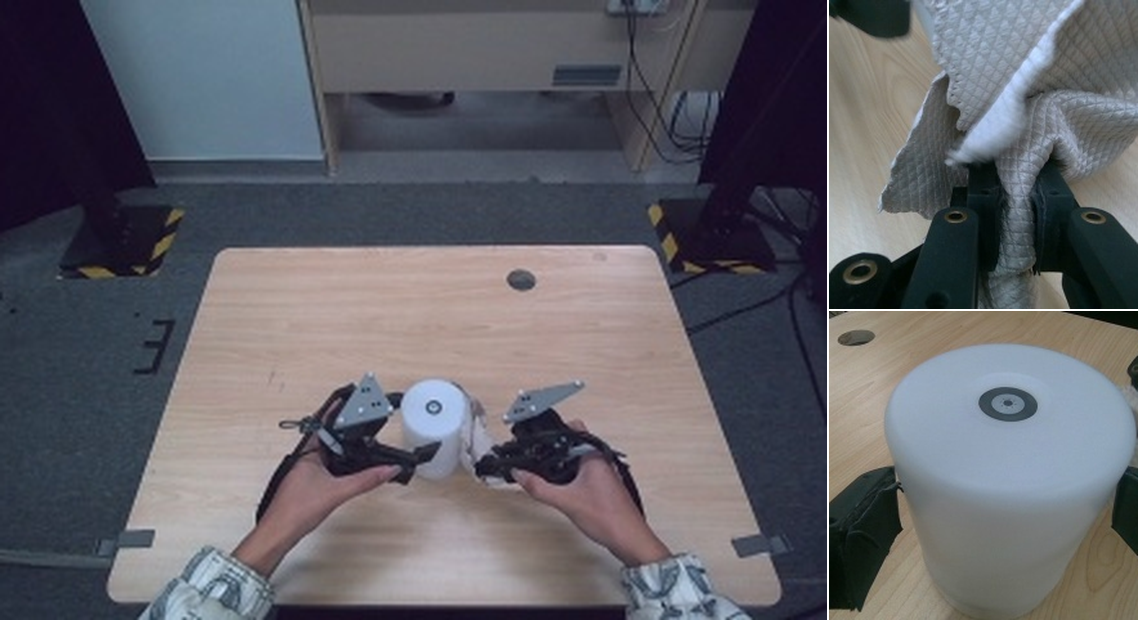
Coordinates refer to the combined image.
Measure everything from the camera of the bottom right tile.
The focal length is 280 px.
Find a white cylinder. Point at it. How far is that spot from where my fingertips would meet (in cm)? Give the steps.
Where the fingertips would meet: pixel (1001, 481), depth ~ 11.2 cm
White cylinder: pixel (1009, 480), depth ~ 6.4 cm
Forward = object depth - fingertip depth = 6.4 - 11.2 = -4.8 cm
Right of the fingertips ~ -0.3 cm
Down from the fingertips ~ -0.3 cm
Distance = sqrt(forward**2 + right**2 + down**2) = sqrt((-4.8)**2 + (-0.3)**2 + (-0.3)**2) = 4.8 cm
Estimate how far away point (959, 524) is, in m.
0.072
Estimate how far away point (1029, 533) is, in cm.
7.0
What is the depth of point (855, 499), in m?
0.074
